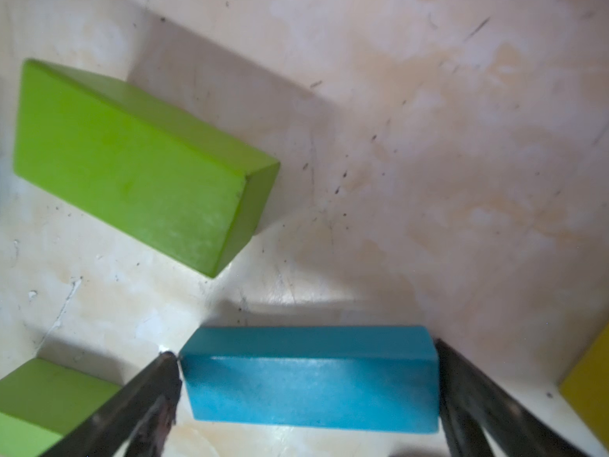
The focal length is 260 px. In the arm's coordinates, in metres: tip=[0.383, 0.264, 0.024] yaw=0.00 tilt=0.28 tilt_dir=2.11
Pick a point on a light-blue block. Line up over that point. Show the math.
Light-blue block: pixel (347, 377)
Where the gripper would land: (308, 365)
Offset right in the image ≈ 0.014 m
Offset up in the image ≈ 0.004 m
Image right, in the arm's axes = (cos(yaw), sin(yaw)) = (cos(0.00), sin(0.00)) = (1.000, 0.000)
Image up, in the arm's axes = (-sin(yaw), cos(yaw)) = (0.000, 1.000)
Move = offset right × image right + offset up × image up = 0.014 × (1.000, 0.000) + 0.004 × (0.000, 1.000) = (0.014, 0.004) m
Goal = tip + move = (0.383, 0.264) + (0.014, 0.004) = (0.397, 0.268) m
Length of the move = √(0.014² + 0.004²) = 0.015 m
Lined up before the move (within 0.02 m)? 0.015 < 0.02, so yes
